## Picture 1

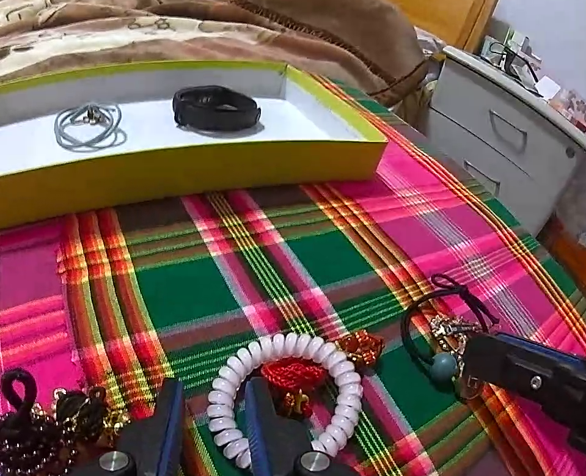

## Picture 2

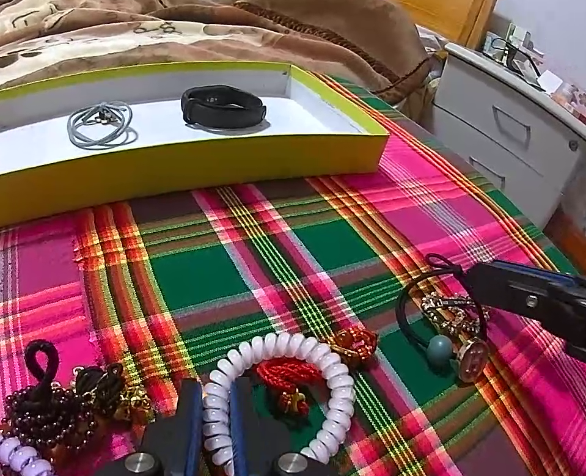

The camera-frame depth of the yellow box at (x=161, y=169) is 18.9 cm.
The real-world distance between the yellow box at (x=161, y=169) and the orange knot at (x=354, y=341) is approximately 13.0 cm.
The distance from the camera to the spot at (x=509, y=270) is 15.3 cm.
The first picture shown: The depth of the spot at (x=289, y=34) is 84.2 cm.
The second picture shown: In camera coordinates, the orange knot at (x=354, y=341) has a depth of 15.1 cm.
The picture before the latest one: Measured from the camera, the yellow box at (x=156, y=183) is 18.3 cm away.
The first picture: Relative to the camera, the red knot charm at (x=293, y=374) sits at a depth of 12.4 cm.
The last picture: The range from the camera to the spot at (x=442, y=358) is 15.4 cm.
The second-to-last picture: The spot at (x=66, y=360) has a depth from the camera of 11.4 cm.
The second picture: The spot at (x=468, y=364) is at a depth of 15.3 cm.
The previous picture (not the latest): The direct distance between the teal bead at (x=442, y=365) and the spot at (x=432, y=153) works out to 26.0 cm.
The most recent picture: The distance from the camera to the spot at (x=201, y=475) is 9.9 cm.
